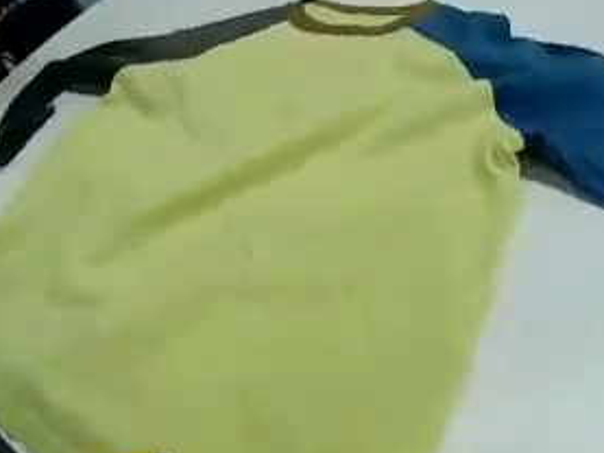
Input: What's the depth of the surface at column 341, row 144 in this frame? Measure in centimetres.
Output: 26.9 cm
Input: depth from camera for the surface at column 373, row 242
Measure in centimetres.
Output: 21.9 cm
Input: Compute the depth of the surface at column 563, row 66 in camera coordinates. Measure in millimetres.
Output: 261 mm
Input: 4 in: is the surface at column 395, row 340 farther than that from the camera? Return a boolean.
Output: true
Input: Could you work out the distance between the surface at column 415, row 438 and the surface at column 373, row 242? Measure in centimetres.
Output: 9.6 cm
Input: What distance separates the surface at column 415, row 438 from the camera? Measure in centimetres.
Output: 15.5 cm
